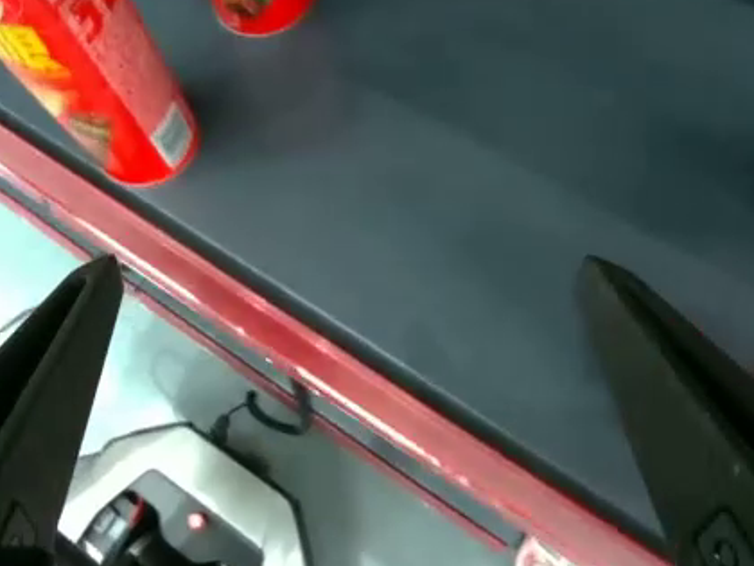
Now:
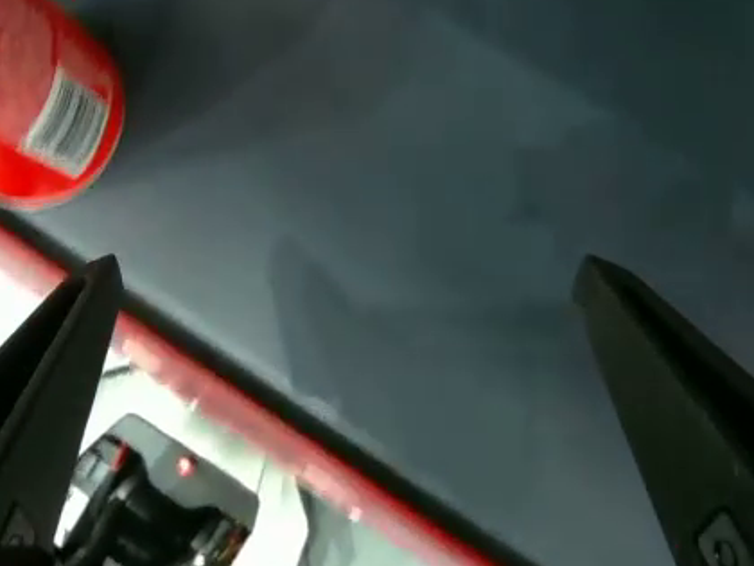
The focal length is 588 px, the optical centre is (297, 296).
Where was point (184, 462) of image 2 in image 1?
[195, 518]
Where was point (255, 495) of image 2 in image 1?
[260, 549]
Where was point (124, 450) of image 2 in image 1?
[141, 506]
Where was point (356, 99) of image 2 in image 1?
[326, 131]
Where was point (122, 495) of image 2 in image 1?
[136, 551]
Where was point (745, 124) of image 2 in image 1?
[540, 143]
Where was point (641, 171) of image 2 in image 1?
[484, 167]
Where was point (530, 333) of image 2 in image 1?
[422, 253]
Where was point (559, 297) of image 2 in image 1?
[439, 233]
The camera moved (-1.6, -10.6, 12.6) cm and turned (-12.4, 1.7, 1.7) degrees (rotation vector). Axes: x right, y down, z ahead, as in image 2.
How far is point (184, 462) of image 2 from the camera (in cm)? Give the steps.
In image 1: (195, 518)
Lens distortion: small
Without the rotation = (195, 518) rotated by (12.4, -1.7, -1.7) degrees = (188, 385)
Parallax in y = 385 - 462 = -77 px
Pixels from centre = 385 - 296 = 89 px
Depth = (focal length * move down - pixels from centre * move ahead) / parallax = (588 * (-10.6) - 89 * 12.6) / (-77) = (-6232.8 - 1121.4) / (-77) = -7354.2 / (-77) = 95.5 cm
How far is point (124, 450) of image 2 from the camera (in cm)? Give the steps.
In image 1: (141, 506)
Lens distortion: small
Without the rotation = (141, 506) rotated by (12.4, -1.7, -1.7) degrees = (135, 376)
Parallax in y = 376 - 450 = -74 px
Pixels from centre = 376 - 296 = 80 px
Depth = (focal length * move down - pixels from centre * move ahead) / parallax = (588 * (-10.6) - 80 * 12.6) / (-74) = (-6232.8 - 1008) / (-74) = -7240.8 / (-74) = 97.8 cm
